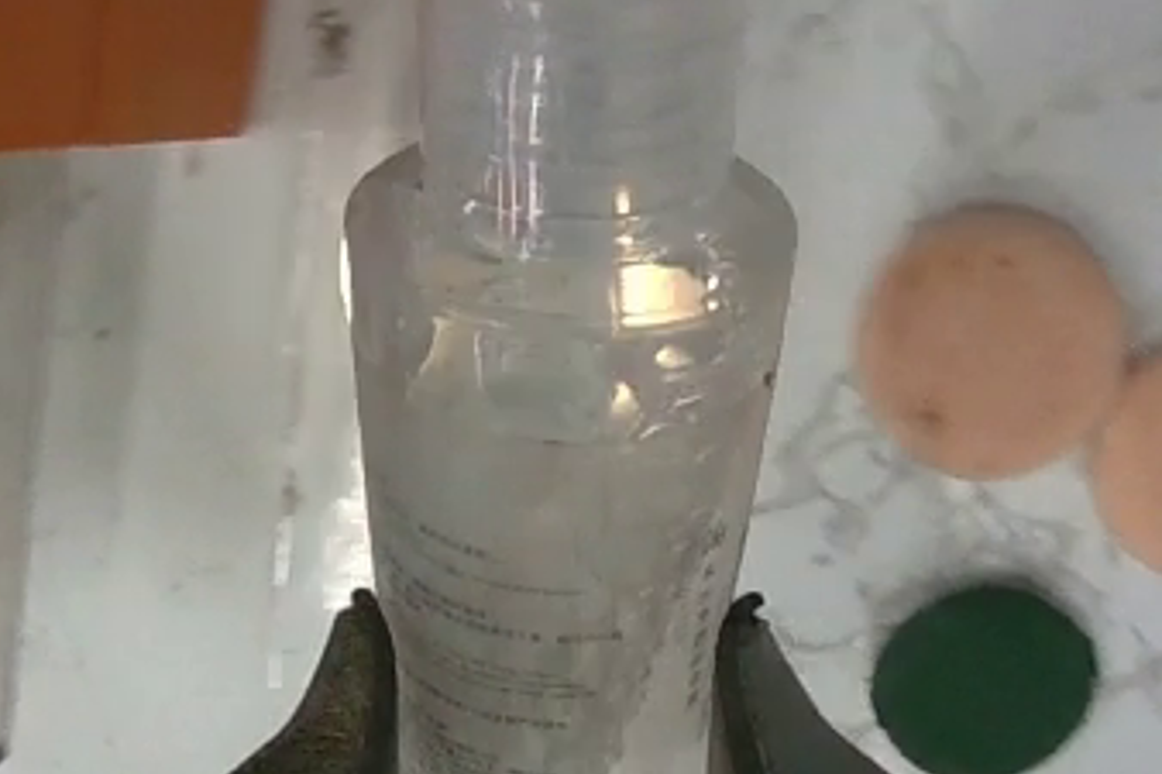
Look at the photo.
Q1. Suppose a toy car drives from the dark green disc straight to the photo's right side. Does it have to cross the middle of the photo?
A1. no

Q2. If only the right half of the picture were kept, would the dark green disc be cropped out?
A2. no

